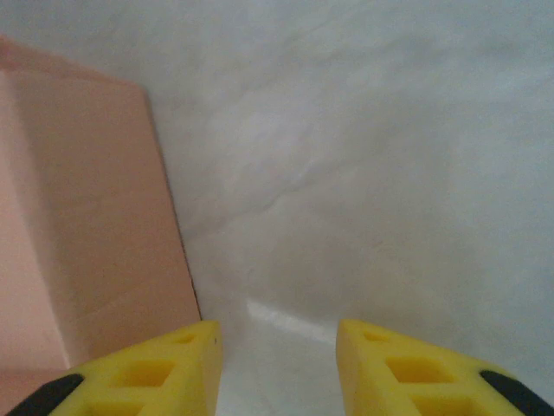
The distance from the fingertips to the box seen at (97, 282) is 0.049 metres.
